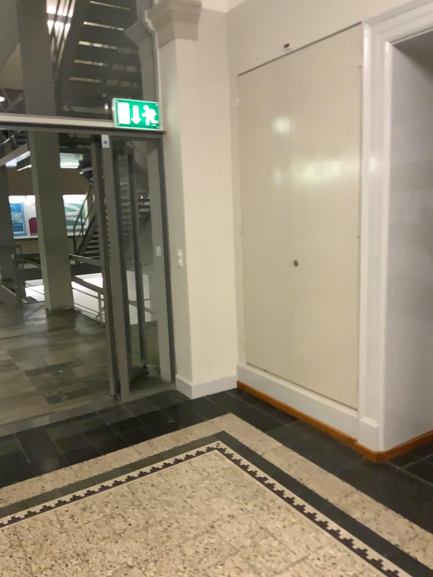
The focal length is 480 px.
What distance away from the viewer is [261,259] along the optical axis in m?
3.66

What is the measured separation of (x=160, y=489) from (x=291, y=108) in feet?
8.23

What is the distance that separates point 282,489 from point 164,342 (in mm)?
1896

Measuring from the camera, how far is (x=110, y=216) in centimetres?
386

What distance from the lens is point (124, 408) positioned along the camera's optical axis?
146 inches

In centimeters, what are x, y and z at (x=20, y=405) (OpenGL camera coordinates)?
(-157, -99, -383)

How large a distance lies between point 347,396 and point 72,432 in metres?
1.89

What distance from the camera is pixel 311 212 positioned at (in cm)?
315

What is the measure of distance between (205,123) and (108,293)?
160 centimetres

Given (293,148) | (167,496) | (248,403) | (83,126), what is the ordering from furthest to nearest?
(248,403) > (83,126) > (293,148) > (167,496)

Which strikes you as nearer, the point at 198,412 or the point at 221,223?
the point at 198,412

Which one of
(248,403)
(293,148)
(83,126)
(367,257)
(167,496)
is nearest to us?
(167,496)

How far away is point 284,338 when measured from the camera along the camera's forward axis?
3.54 metres

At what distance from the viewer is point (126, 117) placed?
355cm

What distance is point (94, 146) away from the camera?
373 cm

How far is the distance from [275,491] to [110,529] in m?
0.88

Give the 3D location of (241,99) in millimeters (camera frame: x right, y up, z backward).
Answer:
(197, 1398, -3646)

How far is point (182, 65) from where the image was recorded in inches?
141

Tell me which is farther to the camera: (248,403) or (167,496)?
(248,403)

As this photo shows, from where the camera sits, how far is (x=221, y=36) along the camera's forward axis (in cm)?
365

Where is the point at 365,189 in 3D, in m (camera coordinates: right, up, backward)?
(0.84, 0.52, -2.69)

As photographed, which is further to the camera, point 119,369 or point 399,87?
point 119,369

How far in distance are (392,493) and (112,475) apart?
155 cm
